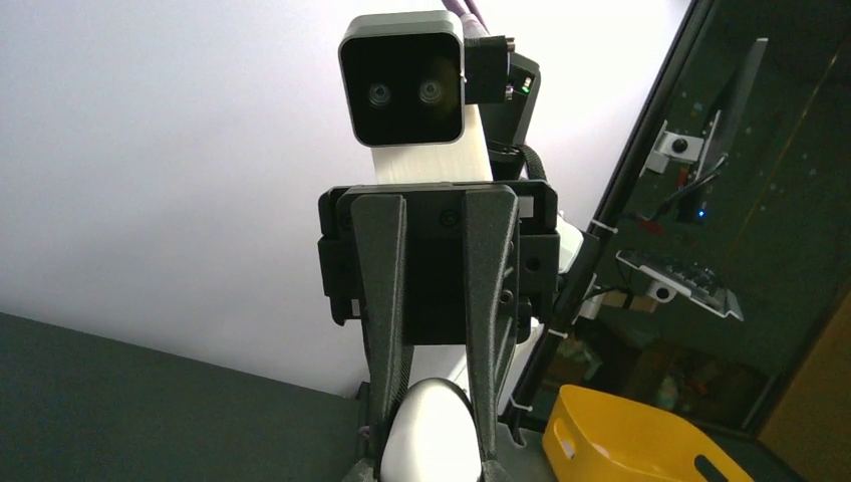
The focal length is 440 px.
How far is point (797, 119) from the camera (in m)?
2.482
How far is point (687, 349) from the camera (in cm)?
296.2
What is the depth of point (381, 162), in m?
0.177
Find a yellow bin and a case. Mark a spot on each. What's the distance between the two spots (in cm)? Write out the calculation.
Yellow bin: pixel (622, 442), depth ≈ 83.2 cm
Case: pixel (427, 437), depth ≈ 10.3 cm
Offset in the image plane ≈ 50.1 cm
Depth offset = 83.2 - 10.3 = 72.9 cm
Total distance = √(offset in the image plane² + depth offset²) = √(50.1² + 72.9²) = 88.5 cm
